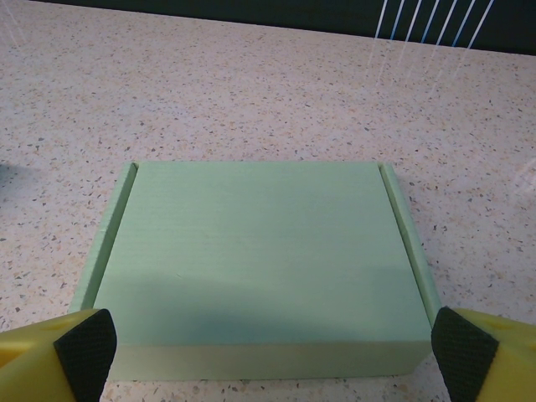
Prompt: Does the pale green box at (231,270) lie closer than 14 centimetres to the tips of the claw? Return a boolean.
Response: True

